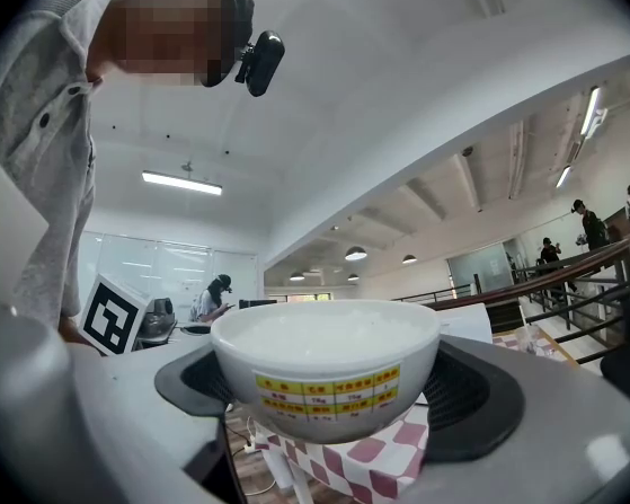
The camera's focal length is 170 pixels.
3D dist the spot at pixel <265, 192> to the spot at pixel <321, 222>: 2.2m.
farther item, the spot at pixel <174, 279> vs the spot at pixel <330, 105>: The spot at pixel <174, 279>.
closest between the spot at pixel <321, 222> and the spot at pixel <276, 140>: The spot at pixel <321, 222>.
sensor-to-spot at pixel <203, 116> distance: 1.9m.
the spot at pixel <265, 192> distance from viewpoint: 3.8m.
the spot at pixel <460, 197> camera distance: 4.2m.
